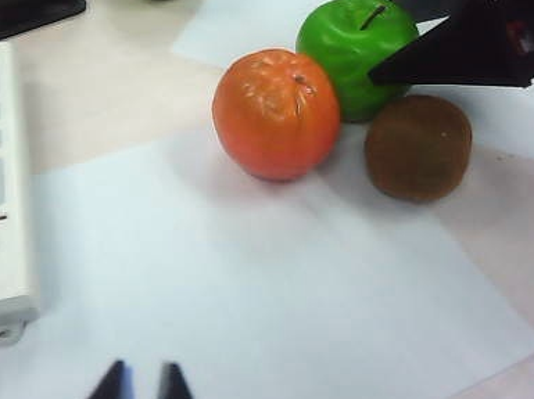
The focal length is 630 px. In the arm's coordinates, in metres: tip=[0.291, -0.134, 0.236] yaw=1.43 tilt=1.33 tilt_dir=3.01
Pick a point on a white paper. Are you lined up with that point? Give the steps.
White paper: pixel (251, 313)
Going straight down, the gripper lands: below the image
Offset right in the image ≈ 0.024 m
Offset up in the image ≈ 0.131 m
Image right, in the arm's axes = (cos(yaw), sin(yaw)) = (cos(1.43), sin(1.43)) = (0.140, 0.990)
Image up, in the arm's axes = (-sin(yaw), cos(yaw)) = (-0.990, 0.140)
Move = offset right × image right + offset up × image up = 0.024 × (0.140, 0.990) + 0.131 × (-0.990, 0.140) = (-0.126, 0.042) m
Goal = tip + move = (0.291, -0.134) + (-0.126, 0.042) = (0.165, -0.092) m
Distance to move = √((-0.126)² + 0.042²) = 0.133 m
Lined up (within 0.02 m)? 0.133 ≥ 0.02, so no
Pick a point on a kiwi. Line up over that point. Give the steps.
Kiwi: pixel (420, 150)
Going straight down, the gripper lands: below the image
Offset right in the image ≈ 0.123 m
Offset up in the image ≈ 0.210 m
Image right, in the arm's axes = (cos(yaw), sin(yaw)) = (cos(1.43), sin(1.43)) = (0.140, 0.990)
Image up, in the arm's axes = (-sin(yaw), cos(yaw)) = (-0.990, 0.140)
Move = offset right × image right + offset up × image up = 0.123 × (0.140, 0.990) + 0.210 × (-0.990, 0.140) = (-0.191, 0.151) m
Goal = tip + move = (0.291, -0.134) + (-0.191, 0.151) = (0.100, 0.017) m
Distance to move = √((-0.191)² + 0.151²) = 0.243 m
Already lined up (within 0.02 m)? 0.243 ≥ 0.02, so no
